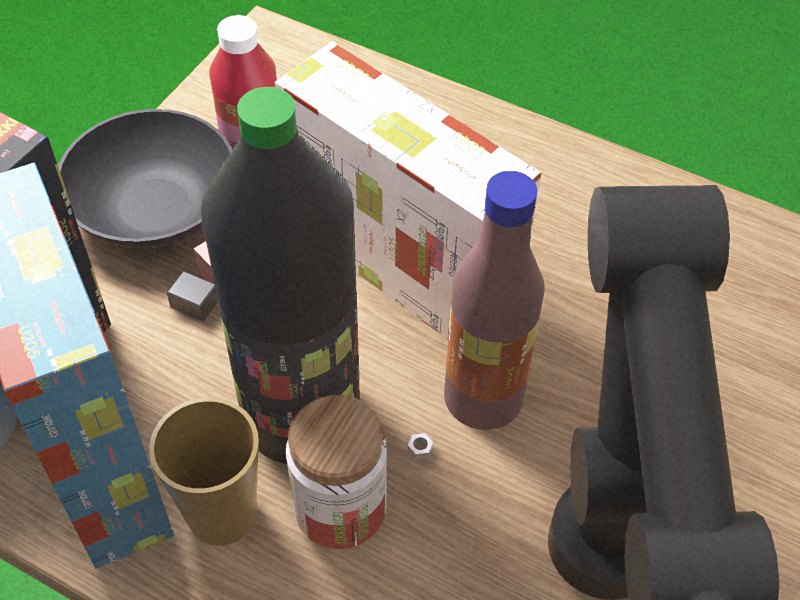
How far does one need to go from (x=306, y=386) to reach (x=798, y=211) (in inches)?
60.92

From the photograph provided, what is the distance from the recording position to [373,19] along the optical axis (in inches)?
92.42

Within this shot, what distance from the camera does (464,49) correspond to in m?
2.296

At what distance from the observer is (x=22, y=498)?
79.7 cm

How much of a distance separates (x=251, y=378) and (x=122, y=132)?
1.092 feet

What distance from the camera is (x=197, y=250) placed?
0.889 meters

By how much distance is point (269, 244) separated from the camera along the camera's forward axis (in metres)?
0.622

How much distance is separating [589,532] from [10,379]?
371mm

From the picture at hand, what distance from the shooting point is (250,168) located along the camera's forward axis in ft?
1.987

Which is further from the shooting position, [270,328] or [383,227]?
[383,227]

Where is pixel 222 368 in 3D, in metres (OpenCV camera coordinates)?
(-0.135, 0.052, 0.863)

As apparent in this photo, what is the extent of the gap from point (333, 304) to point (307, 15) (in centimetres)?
178.2

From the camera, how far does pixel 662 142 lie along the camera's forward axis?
2.148m

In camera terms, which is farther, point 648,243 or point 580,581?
point 580,581

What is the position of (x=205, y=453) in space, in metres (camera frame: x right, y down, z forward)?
(-0.132, 0.104, 0.770)

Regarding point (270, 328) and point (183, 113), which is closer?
point (270, 328)

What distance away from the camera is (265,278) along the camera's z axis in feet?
2.091
